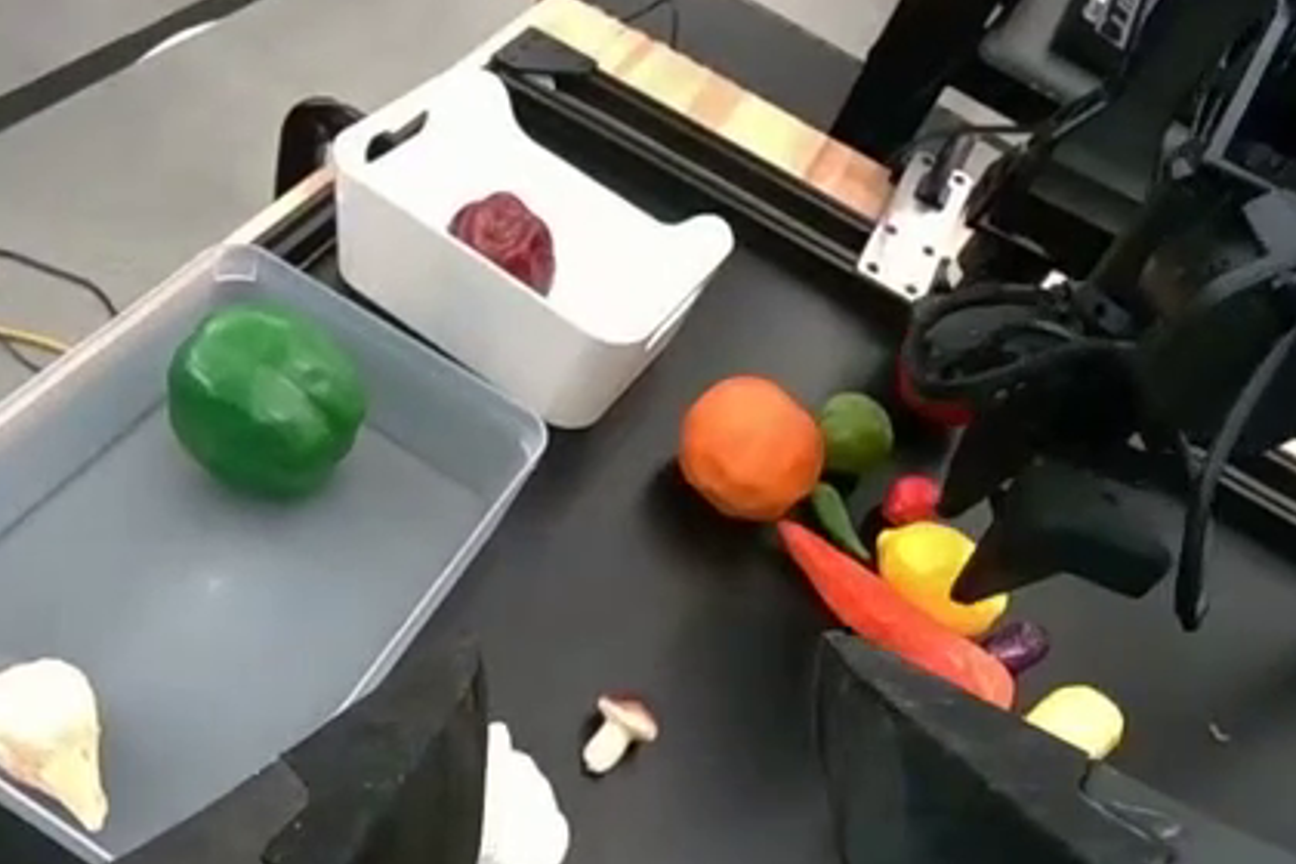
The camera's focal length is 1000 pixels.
To place the green pepper at 263,387 at the red pepper at 874,612, the robot would have to move it horizontally to the right in the image.
the on-screen vertical direction for getting the green pepper at 263,387 to the red pepper at 874,612 is down
In this photo, the way the red pepper at 874,612 must go, left or right, to reach the garlic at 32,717 is left.
In image terms, the vertical direction the green pepper at 263,387 must move to reach the garlic is down.
